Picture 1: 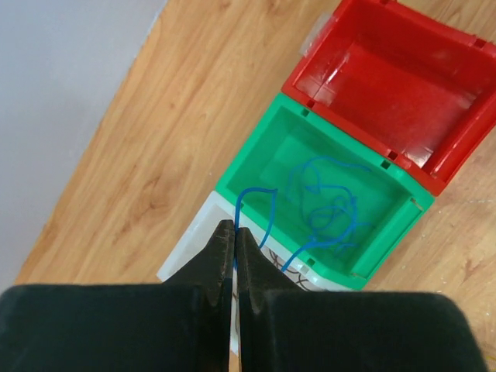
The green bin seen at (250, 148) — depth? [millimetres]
approximately 342mm

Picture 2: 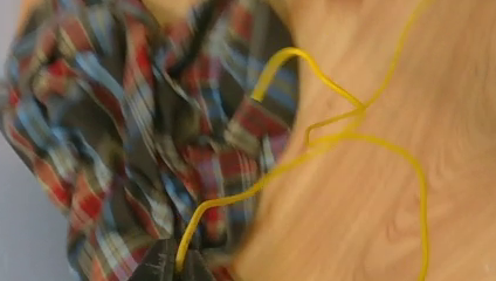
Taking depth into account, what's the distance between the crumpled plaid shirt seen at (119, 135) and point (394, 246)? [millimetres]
approximately 226mm

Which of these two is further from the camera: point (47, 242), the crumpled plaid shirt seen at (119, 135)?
point (47, 242)

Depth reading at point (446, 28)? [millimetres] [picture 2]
approximately 289mm

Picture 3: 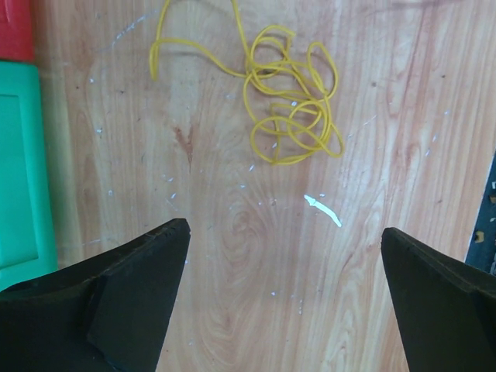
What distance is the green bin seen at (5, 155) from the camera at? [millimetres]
approximately 181mm

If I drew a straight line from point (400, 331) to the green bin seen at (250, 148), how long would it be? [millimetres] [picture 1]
approximately 314mm

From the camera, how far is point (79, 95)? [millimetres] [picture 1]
approximately 452mm

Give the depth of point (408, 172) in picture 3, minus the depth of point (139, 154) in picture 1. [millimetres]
-270mm

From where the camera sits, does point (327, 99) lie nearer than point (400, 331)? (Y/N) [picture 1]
N

